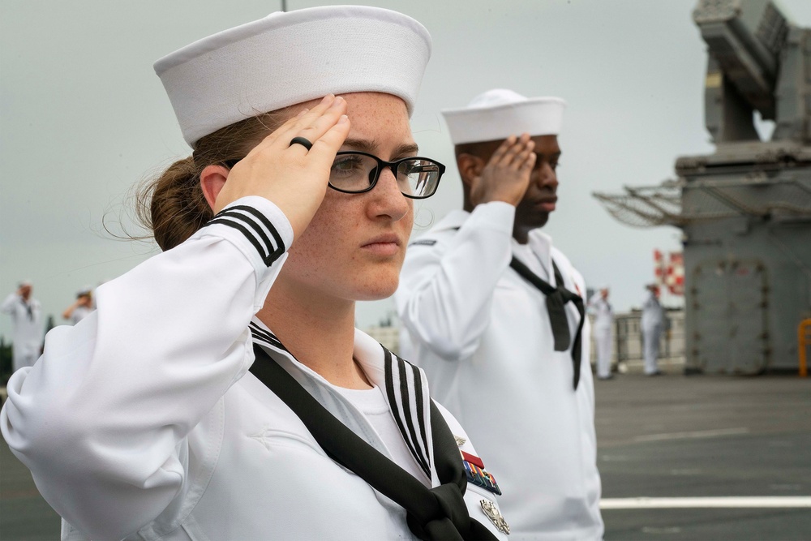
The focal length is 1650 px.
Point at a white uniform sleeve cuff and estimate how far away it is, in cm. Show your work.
Location: (253, 229)
Opposite edges: (215, 216), (292, 242)
Size in pixels = √((292 - 215)² + (242 - 216)²) = 81 px
True size ≈ 6.7 cm
Distance from the camera = focal length · true size / size in pixels = 1650 · 6.7 / 81 = 136.5 cm
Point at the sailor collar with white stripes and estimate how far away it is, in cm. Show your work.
Location: (380, 375)
Opposite edges: (251, 324), (429, 426)
Size in pixels = √((429 - 251)² + (426 - 324)²) = 205 px
True size ≈ 19.8 cm
Distance from the camera = focal length · true size / size in pixels = 1650 · 19.8 / 205 = 159.4 cm
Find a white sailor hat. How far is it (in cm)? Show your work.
Location: (293, 64)
Opposite edges: (166, 88), (429, 37)
Size in pixels = √((429 - 166)² + (88 - 37)²) = 268 px
True size ≈ 25.4 cm
Distance from the camera = focal length · true size / size in pixels = 1650 · 25.4 / 268 = 156.4 cm
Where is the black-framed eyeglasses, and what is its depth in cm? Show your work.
Location: (371, 169)
Opposite edges: (223, 162), (440, 177)
Size in pixels = √((440 - 223)² + (177 - 162)²) = 218 px
True size ≈ 20.3 cm
Distance from the camera = focal length · true size / size in pixels = 1650 · 20.3 / 218 = 153.6 cm
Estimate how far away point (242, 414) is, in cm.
143.6
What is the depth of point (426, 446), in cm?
156.1
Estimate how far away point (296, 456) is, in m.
1.422
